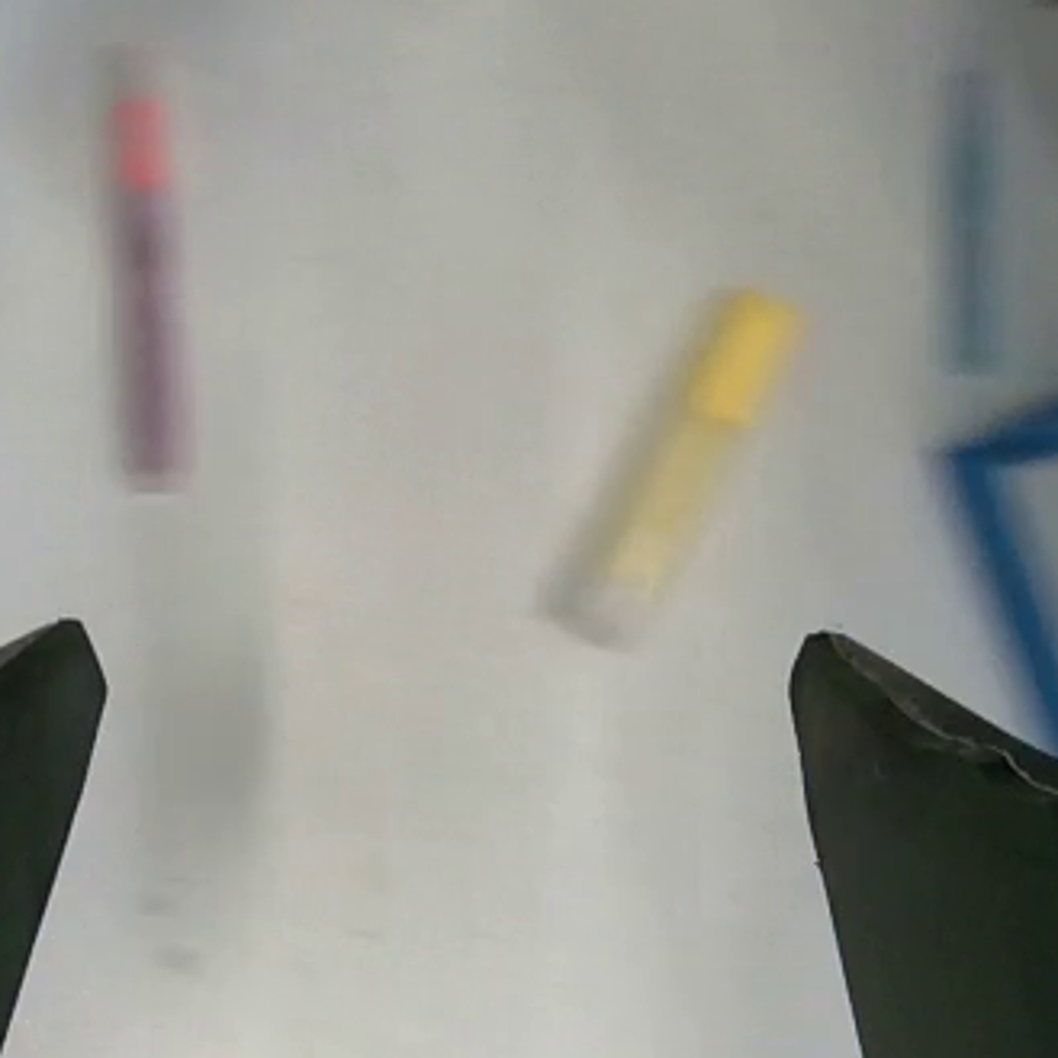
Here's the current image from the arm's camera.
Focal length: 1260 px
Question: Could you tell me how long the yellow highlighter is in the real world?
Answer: I'd guess 4.5 in.

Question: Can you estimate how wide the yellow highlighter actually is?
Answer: The yellow highlighter: about 1.0 in.

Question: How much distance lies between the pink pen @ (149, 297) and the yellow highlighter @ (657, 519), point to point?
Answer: They're about 6.0 in apart.

